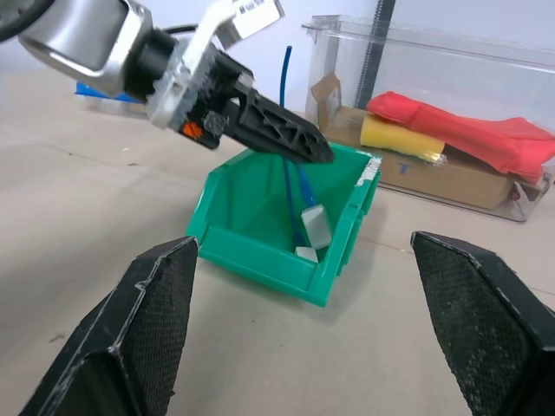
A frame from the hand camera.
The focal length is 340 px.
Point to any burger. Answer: no burger visible
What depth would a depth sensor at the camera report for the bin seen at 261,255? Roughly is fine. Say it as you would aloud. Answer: twenty-three centimetres
